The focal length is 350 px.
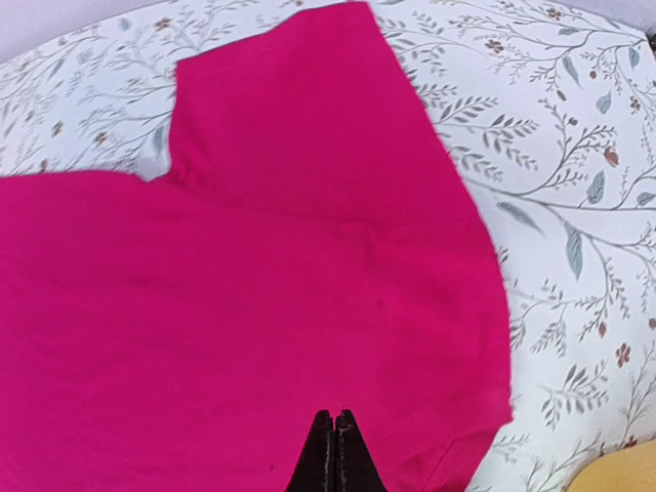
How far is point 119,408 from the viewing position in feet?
0.69

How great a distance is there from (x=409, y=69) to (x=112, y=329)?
290 mm

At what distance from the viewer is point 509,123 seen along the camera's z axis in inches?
8.52

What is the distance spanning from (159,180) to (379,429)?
22.5cm

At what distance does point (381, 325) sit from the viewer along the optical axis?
0.20 meters

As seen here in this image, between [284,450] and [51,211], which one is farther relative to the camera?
[51,211]

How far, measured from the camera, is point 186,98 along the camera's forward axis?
0.786ft

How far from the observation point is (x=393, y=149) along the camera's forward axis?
21.7 cm

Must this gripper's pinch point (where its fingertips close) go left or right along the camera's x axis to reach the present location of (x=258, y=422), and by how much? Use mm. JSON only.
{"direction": "left", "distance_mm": 47}

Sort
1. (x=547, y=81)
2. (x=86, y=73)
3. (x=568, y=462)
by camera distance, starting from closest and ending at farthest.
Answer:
(x=568, y=462) → (x=547, y=81) → (x=86, y=73)

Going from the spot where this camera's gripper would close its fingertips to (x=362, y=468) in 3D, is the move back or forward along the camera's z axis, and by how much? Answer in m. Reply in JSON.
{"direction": "back", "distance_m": 0.030}

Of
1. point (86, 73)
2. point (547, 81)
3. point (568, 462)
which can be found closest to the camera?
point (568, 462)

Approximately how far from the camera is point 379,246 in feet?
0.69

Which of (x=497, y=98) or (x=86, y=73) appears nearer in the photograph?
(x=497, y=98)

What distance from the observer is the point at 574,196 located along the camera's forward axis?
204 millimetres

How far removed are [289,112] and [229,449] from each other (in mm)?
232

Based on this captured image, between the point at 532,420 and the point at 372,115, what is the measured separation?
0.764 ft

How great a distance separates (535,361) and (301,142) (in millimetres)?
211

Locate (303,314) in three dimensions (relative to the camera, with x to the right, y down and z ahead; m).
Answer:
(-0.016, 0.042, 0.207)

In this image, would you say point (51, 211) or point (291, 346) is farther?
point (51, 211)

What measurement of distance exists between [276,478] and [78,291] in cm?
20.4

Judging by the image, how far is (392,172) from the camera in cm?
21.5

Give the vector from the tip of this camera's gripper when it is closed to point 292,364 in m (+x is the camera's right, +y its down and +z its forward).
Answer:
(-0.024, 0.020, 0.110)

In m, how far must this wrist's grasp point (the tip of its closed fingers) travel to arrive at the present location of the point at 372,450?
0.12

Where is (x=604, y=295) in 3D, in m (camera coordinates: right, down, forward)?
(0.193, 0.036, 0.192)

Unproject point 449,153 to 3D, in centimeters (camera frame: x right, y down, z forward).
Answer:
(7.9, -6.1, 21.7)

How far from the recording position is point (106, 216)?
23.2 centimetres
